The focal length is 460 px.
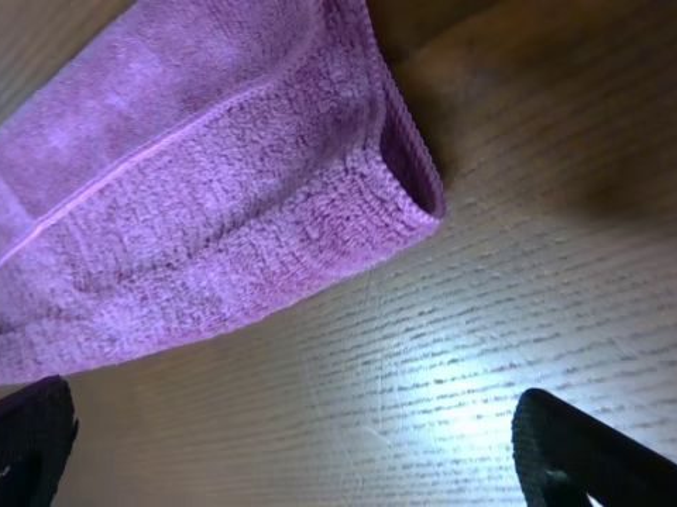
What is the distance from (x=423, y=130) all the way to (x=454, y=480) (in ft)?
0.407

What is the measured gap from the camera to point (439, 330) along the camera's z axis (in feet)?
0.517

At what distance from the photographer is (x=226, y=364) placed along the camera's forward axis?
198mm

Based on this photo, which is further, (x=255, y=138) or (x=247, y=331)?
(x=247, y=331)

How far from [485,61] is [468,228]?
0.048 meters

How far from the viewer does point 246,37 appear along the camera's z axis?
0.454ft

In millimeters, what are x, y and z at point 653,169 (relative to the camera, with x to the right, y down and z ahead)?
(80, -22, 125)

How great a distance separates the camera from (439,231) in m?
0.148

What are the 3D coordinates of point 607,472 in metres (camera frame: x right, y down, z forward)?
(0.040, 0.033, 0.073)

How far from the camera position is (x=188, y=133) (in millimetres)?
156

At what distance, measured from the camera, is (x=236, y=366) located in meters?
0.197

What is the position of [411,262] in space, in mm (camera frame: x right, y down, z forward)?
(24, 3, 155)

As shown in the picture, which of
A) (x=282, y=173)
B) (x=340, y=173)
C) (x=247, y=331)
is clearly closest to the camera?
(x=340, y=173)

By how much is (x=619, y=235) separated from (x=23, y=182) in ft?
0.732

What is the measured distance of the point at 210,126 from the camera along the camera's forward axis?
0.502ft

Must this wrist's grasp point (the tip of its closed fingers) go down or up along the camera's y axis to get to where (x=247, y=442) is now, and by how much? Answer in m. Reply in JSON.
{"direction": "down", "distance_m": 0.052}

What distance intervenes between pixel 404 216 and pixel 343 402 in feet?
0.297

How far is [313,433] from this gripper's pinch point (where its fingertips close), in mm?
103

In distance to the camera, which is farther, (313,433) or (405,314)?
(313,433)

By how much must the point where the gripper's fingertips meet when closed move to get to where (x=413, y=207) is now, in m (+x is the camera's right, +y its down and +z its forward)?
(0.029, -0.046, 0.026)

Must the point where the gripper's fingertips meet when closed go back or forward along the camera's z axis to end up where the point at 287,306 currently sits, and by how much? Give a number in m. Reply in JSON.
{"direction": "forward", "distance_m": 0.069}

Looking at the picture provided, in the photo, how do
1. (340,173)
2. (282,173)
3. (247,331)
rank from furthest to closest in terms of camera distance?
(247,331)
(282,173)
(340,173)

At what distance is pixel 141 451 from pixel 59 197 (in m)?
0.143

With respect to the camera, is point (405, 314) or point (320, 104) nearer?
point (320, 104)

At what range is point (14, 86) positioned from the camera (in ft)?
0.671

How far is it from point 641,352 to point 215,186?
14.2 cm

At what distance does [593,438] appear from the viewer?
0.250 ft
